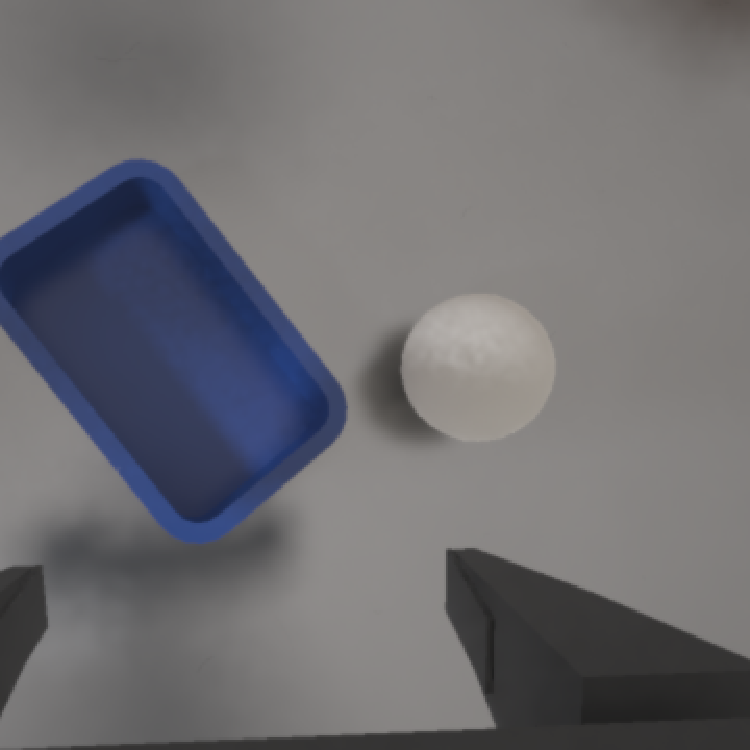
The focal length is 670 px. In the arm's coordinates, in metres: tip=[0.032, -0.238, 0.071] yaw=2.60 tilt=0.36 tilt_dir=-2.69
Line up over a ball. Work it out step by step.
Ball: pixel (478, 367)
Going straight down, the gripper lands at: (209, 544)
Error right in the picture ≈ 0.088 m
Error up in the picture ≈ 0.061 m
Picture right, in the arm's axes = (cos(yaw), sin(yaw)) = (cos(2.60), sin(2.60)) = (-0.857, 0.516)
Picture up, in the arm's axes = (-sin(yaw), cos(yaw)) = (-0.516, -0.857)
Move = error right · picture right + error up · picture up = 0.088 · (-0.857, 0.516) + 0.061 · (-0.516, -0.857) = (-0.107, -0.007) m
Goal = tip + move = (0.032, -0.238) + (-0.107, -0.007) = (-0.075, -0.245) m
Distance to move = √((-0.107)² + (-0.007)²) = 0.107 m
Lined up before moving (within 0.02 m)? 0.107 ≥ 0.02, so no
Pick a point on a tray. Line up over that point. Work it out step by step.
Tray: pixel (163, 348)
Going straight down, the gripper lands at: (209, 544)
Error right in the picture ≈ -0.017 m
Error up in the picture ≈ 0.076 m
Picture right, in the arm's axes = (cos(yaw), sin(yaw)) = (cos(2.60), sin(2.60)) = (-0.857, 0.516)
Picture up, in the arm's axes = (-sin(yaw), cos(yaw)) = (-0.516, -0.857)
Move = error right · picture right + error up · picture up = -0.017 · (-0.857, 0.516) + 0.076 · (-0.516, -0.857) = (-0.025, -0.074) m
Goal = tip + move = (0.032, -0.238) + (-0.025, -0.074) = (0.007, -0.312) m
Distance to move = √((-0.025)² + (-0.074)²) = 0.078 m
Lined up before moving (within 0.02 m)? 0.078 ≥ 0.02, so no
